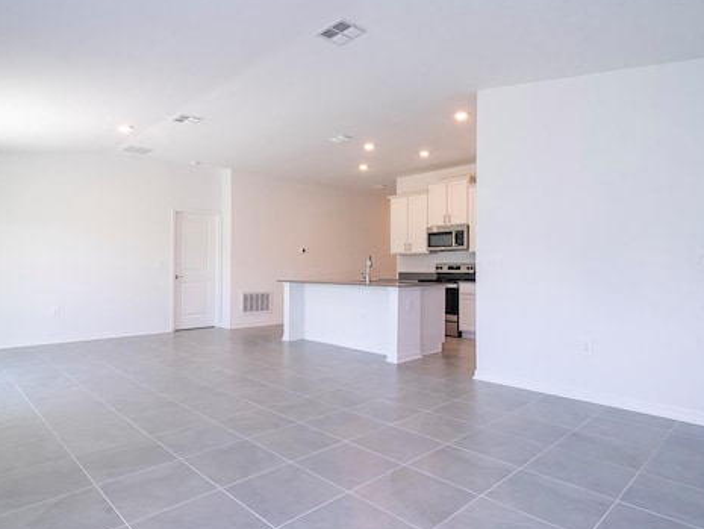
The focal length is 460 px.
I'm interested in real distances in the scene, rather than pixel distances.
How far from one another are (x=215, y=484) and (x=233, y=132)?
13.7 feet

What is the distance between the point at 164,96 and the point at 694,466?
460 cm

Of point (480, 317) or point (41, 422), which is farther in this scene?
point (480, 317)

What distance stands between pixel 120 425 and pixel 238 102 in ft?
9.85

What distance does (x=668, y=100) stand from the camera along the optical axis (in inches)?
143

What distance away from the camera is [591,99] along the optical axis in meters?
3.90

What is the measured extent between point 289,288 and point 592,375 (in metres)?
3.87

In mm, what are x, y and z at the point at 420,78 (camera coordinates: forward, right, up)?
(3895, 544, 1533)

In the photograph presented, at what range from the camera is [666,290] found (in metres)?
3.63

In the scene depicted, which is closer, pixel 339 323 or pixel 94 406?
pixel 94 406

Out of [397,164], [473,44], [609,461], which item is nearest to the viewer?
[609,461]

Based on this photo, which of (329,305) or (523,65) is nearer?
(523,65)

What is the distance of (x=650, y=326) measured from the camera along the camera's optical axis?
3.68m

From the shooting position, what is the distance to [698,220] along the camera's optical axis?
11.6ft

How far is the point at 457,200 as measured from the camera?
23.9 feet

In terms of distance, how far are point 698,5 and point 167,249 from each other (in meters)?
6.53

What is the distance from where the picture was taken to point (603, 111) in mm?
3850

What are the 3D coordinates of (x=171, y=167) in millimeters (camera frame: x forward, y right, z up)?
(7081, -2854, 1527)

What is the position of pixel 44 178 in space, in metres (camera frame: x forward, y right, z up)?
(5.85, -4.12, 1.16)

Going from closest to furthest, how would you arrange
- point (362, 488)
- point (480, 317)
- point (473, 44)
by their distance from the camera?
point (362, 488)
point (473, 44)
point (480, 317)

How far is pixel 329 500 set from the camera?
2.16m

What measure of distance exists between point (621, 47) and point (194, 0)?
2.85m

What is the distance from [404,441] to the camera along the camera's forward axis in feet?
9.57
